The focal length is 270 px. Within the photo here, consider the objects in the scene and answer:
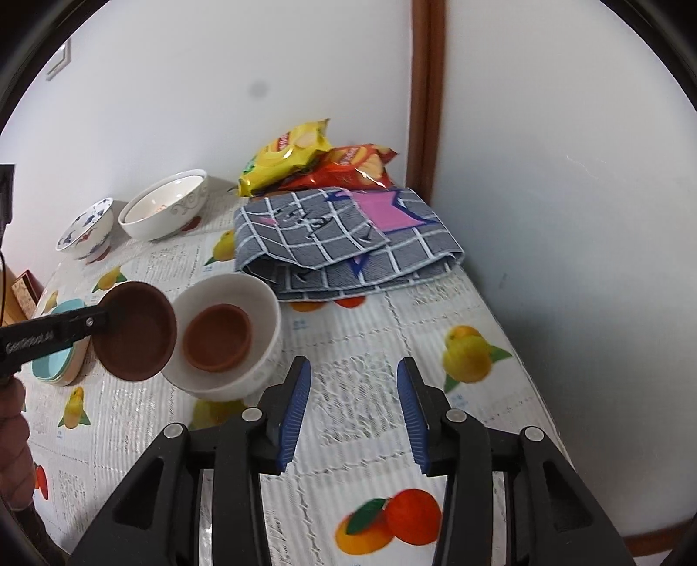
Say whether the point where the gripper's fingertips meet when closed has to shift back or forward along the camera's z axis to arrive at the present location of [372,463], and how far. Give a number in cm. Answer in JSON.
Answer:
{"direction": "forward", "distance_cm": 5.3}

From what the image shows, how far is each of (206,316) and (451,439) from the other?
0.217 meters

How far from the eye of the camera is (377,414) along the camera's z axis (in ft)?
0.688

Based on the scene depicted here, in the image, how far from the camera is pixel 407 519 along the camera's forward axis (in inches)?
5.88

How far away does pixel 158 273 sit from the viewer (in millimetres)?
329

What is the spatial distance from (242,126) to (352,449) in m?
0.567

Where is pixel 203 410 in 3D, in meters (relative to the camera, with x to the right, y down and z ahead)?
(-0.141, 0.106, 0.206)

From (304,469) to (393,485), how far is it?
0.071 meters

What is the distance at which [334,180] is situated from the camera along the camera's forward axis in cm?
40.6

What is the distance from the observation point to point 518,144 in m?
0.287

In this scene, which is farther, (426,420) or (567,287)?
(567,287)

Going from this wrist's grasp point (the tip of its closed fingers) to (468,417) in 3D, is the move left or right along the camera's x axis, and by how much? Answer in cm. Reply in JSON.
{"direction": "right", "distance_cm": 3.6}

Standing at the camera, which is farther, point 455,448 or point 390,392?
point 390,392

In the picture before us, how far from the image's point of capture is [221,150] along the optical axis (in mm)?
448

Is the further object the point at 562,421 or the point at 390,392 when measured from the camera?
the point at 562,421

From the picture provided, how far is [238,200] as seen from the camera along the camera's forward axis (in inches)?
17.92

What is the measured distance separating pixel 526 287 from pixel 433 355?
23.0cm

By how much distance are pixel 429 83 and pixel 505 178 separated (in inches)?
10.55

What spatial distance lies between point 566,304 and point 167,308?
0.431 metres

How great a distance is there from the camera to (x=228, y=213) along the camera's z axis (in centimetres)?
42.7

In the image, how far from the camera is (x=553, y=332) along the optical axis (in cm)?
30.7

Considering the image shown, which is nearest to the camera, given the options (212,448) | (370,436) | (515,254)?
(212,448)

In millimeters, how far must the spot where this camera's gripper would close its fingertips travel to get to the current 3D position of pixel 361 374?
111

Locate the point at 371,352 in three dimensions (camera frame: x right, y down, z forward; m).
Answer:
(0.016, 0.052, 0.249)

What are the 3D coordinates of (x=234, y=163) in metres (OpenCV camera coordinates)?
(-0.254, -0.283, 0.476)

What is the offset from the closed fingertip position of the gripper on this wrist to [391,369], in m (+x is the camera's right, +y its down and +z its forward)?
(0.033, 0.030, 0.108)

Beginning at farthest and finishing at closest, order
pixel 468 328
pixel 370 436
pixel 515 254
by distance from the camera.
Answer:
pixel 515 254 > pixel 468 328 > pixel 370 436
